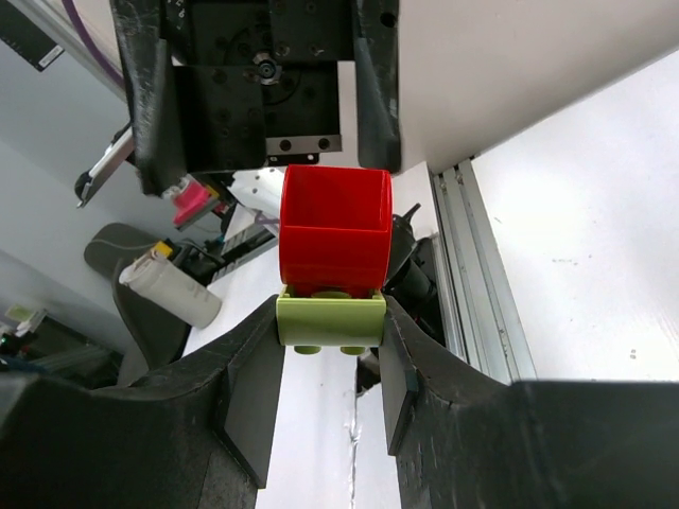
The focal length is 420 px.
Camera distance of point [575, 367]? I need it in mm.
Around 381mm.

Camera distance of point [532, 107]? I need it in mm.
Around 660mm.

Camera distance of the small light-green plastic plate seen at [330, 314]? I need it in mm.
Around 124mm.

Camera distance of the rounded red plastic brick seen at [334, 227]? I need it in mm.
Around 121mm.

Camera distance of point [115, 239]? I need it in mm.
Around 2589mm.

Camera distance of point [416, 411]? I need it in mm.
Around 72mm.

